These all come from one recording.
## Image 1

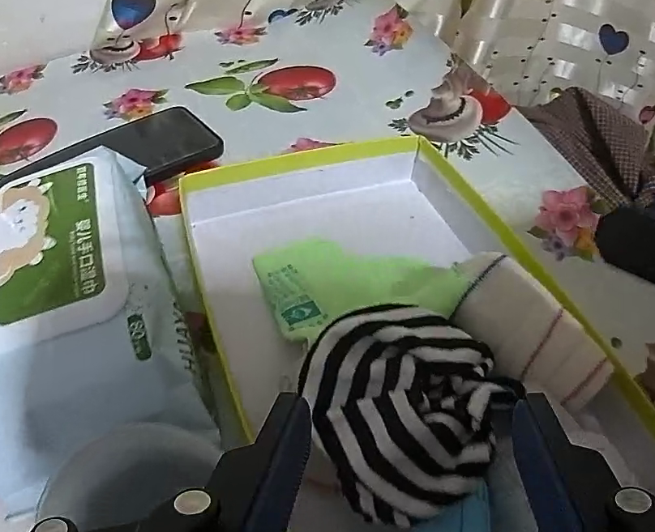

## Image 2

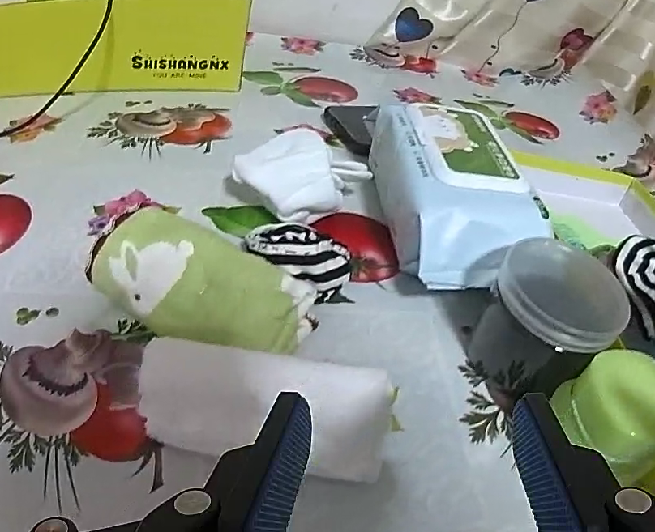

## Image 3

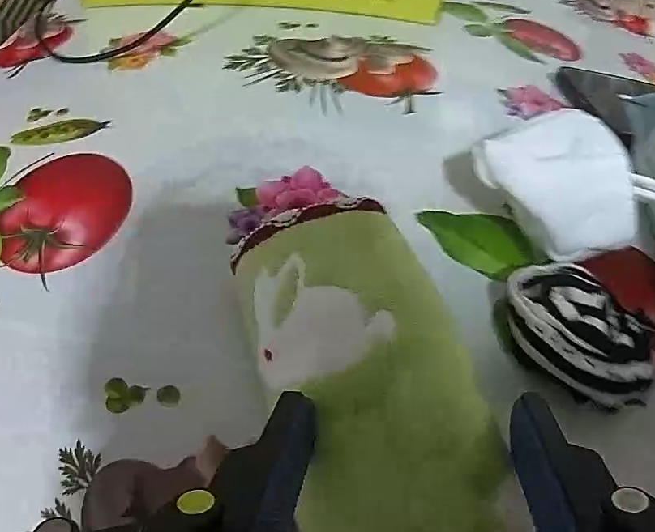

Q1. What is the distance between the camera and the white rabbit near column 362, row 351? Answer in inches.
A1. 4.8 in.

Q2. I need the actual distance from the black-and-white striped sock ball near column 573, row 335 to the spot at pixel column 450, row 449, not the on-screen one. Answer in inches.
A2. 2.3 in.

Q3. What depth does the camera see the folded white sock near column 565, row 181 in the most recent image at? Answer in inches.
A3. 6.5 in.

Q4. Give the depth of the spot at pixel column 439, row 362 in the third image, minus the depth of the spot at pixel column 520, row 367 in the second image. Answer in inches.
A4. -4.0 in.

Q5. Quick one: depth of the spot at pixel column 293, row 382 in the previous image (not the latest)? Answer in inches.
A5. 7.4 in.

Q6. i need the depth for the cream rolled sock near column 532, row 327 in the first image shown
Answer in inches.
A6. 7.2 in.

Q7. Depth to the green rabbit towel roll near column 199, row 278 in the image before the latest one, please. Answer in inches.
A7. 9.0 in.

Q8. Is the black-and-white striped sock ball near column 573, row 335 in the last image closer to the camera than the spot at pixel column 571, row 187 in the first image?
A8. Yes.

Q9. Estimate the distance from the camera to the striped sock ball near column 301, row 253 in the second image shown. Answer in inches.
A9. 9.5 in.

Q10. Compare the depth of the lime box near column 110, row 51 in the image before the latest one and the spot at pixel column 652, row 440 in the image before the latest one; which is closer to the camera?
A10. The spot at pixel column 652, row 440 in the image before the latest one.

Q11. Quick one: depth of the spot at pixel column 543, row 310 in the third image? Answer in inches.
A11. 5.8 in.

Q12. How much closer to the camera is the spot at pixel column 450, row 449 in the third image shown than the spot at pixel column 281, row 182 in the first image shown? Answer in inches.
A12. 6.9 in.

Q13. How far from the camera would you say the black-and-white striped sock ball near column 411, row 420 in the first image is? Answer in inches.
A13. 5.8 in.

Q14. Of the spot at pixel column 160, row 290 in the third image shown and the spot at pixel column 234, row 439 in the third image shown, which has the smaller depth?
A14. The spot at pixel column 234, row 439 in the third image shown.

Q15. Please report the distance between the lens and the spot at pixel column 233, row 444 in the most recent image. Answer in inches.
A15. 5.5 in.

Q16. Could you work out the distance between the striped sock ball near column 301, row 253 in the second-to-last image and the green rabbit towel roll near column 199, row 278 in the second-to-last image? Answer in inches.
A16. 2.0 in.

